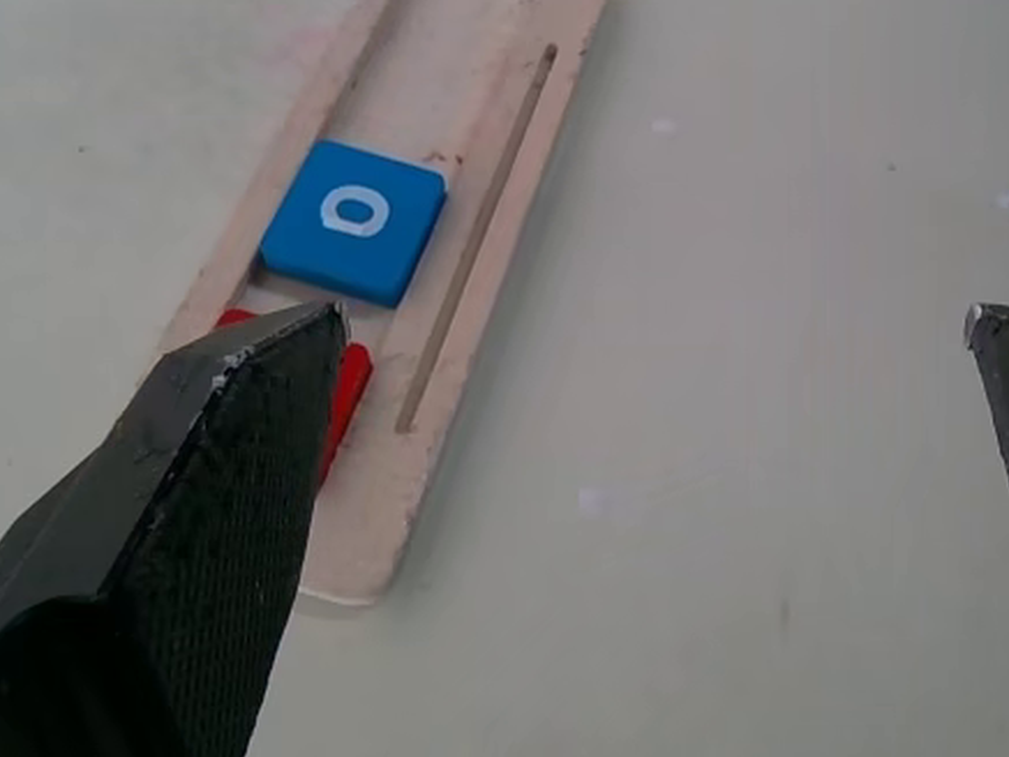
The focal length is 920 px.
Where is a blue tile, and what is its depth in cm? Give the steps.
Pixel: (359, 211)
Edges: (285, 199), (423, 245)
Size in pixels = √((423 - 285)² + (245 - 199)²) = 145 px
Real size ≈ 3.1 cm
Distance = focal length · real size / size in pixels = 920 · 3.1 / 145 = 19.7 cm
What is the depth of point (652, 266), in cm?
20.5
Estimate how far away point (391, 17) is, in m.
0.231
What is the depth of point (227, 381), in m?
0.074
